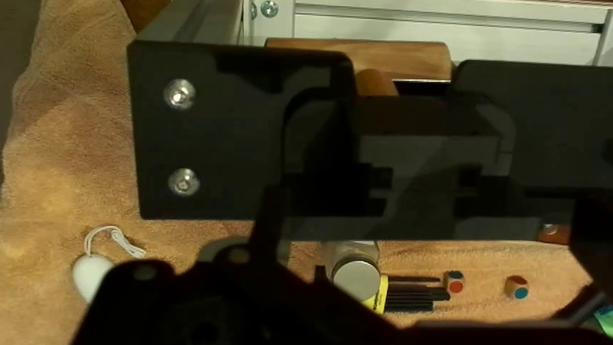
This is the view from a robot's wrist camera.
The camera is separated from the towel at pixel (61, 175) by 0.508 m.
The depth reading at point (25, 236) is 0.536 m.
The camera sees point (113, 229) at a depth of 0.529 m.
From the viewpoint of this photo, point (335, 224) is 0.196 m away.
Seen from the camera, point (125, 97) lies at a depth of 0.446 m.
